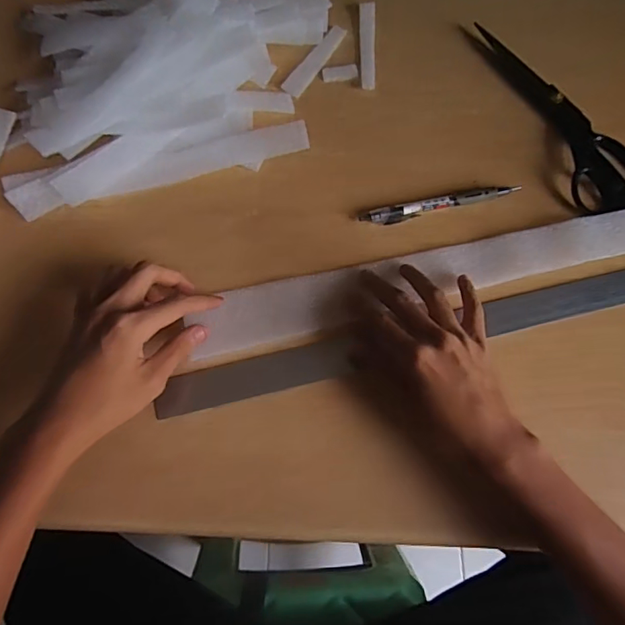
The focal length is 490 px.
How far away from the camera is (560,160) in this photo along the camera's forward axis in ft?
1.490

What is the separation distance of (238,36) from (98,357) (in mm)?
297

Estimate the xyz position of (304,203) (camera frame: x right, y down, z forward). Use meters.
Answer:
(-0.008, -0.098, 0.439)

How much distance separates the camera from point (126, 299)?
33.9 cm

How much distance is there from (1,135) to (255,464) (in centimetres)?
32.9

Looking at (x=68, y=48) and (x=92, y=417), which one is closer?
(x=92, y=417)

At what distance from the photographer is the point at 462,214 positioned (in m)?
0.427

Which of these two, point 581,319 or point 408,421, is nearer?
point 408,421

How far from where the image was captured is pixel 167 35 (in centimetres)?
41.6

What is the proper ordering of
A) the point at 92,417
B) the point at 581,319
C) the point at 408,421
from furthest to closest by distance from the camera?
the point at 581,319
the point at 408,421
the point at 92,417

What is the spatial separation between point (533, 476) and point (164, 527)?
0.251 metres

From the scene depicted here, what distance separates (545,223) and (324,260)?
199mm

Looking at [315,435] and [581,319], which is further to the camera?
[581,319]

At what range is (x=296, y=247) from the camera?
0.430 metres

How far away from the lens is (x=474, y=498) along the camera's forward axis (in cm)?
32.8

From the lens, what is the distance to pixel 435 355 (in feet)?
1.105

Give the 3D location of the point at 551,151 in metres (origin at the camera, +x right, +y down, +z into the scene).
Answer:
(0.224, -0.151, 0.458)

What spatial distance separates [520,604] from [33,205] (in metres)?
0.588

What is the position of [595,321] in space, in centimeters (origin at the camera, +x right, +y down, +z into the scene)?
(23.4, 0.7, 40.9)

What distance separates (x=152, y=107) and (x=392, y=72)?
23.4 centimetres

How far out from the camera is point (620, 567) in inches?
11.92

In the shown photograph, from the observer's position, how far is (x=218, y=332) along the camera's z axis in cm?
38.5

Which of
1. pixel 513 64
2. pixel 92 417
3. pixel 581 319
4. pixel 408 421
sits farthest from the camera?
pixel 513 64
